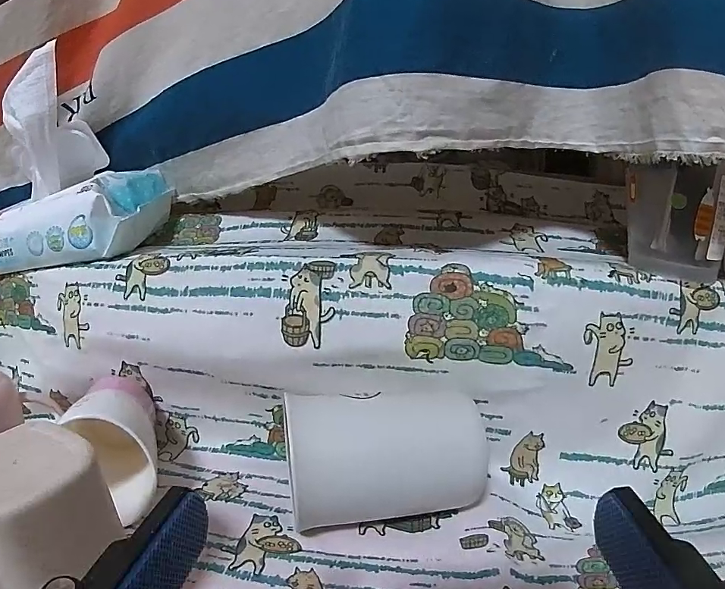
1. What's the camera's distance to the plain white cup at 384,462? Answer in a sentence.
Along the camera's viewing axis, the plain white cup at 384,462 is 23.2 cm out.
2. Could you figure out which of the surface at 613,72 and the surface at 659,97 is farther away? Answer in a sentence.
Comparing the surface at 613,72 with the surface at 659,97, the object at greater depth is the surface at 613,72.
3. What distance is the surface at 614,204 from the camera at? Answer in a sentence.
The estimated depth of the surface at 614,204 from the camera is 40.8 cm.
